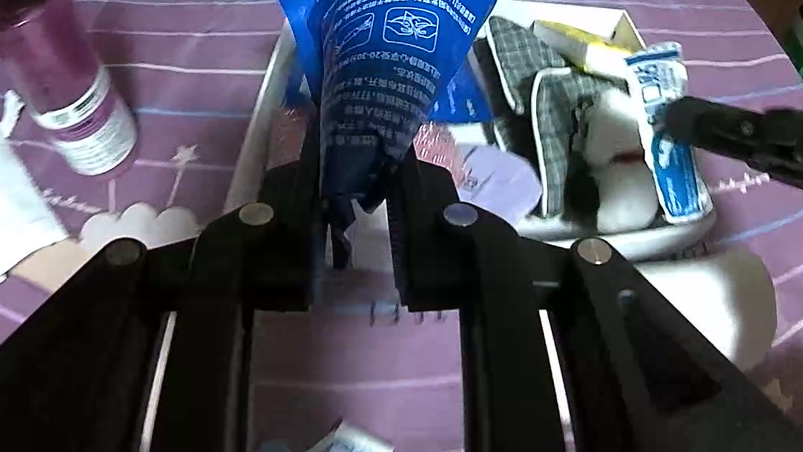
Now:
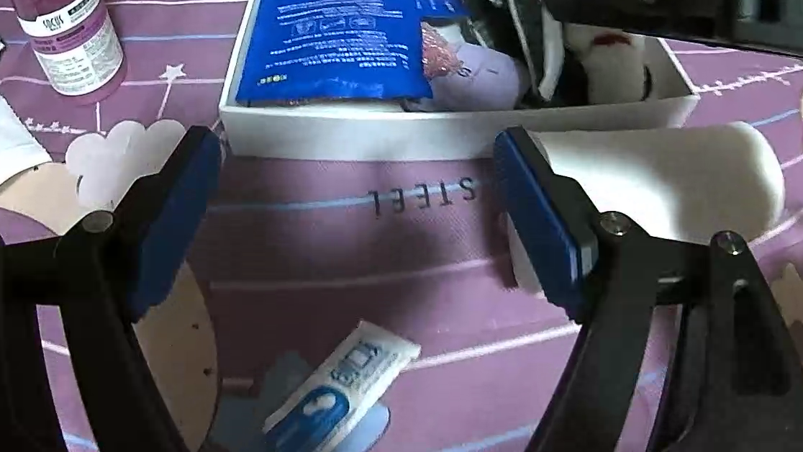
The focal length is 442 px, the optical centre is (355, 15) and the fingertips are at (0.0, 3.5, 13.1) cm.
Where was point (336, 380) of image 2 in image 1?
out of view
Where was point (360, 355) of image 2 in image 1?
[337, 451]
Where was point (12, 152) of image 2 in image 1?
[31, 227]
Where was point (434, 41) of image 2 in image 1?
[444, 147]
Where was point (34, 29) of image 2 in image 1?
[43, 121]
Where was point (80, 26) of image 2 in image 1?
[88, 120]
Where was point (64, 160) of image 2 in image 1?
[80, 238]
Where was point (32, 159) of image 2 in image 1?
[49, 236]
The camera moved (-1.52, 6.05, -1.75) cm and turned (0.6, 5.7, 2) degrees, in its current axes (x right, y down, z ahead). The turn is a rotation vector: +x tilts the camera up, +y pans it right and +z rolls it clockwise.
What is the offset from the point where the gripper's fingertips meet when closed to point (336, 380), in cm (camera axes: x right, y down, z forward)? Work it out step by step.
In image 1: out of view, so can't triangulate
Estimated depth: about 13.1 cm
Right of the camera: about -0.8 cm
Down from the camera: about 14.5 cm
From the fingertips = (right, down, depth) - fingertips = (-0.8, 14.5, 13.1) - (0.0, 3.5, 13.1) = (-0.8, 11.0, 0.0) cm
Between the fingers? no
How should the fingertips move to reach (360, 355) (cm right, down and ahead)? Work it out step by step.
In image 1: (337, 451)
Lens distortion: too large to triangulate
Estimated depth: about 14.0 cm
Right of the camera: about 0.2 cm
Down from the camera: about 13.8 cm
From the fingertips = (right, down, depth) - fingertips = (0.2, 13.8, 14.0) - (0.0, 3.5, 13.1) = (0.2, 10.3, 0.9) cm
Between the fingers? no
